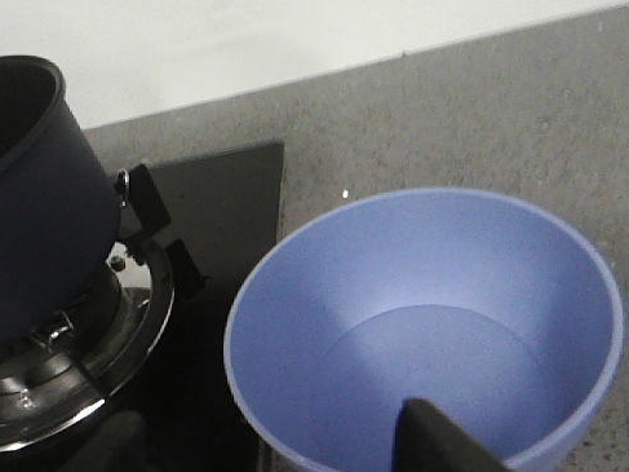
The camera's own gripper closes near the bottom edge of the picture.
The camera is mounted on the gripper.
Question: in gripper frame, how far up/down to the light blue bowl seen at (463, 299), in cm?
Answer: down by 4.8 centimetres

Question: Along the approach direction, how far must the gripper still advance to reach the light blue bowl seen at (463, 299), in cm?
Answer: roughly 18.7 centimetres

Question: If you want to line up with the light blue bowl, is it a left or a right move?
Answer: right

